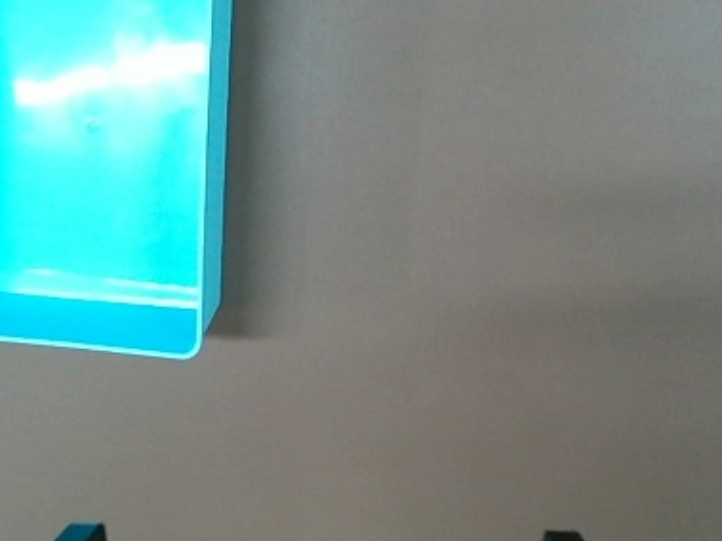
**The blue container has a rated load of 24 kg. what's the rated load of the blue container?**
24 kg

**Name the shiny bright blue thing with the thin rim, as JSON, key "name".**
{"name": "plastic tray"}

**Work out how far the surface at (701, 195) is from the camera's viewpoint. [m] A rough figure will do. Number only.**
0.60

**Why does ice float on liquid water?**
Ice floats because it is less dense than liquid water.

**Along the viewing direction, how far away is the surface at (646, 229) in m? A rough figure will do. Number only.**
0.61

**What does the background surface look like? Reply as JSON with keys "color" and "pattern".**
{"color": "grayish brown", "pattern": "plain"}

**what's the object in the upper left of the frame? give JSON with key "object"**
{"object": "open plastic bin"}

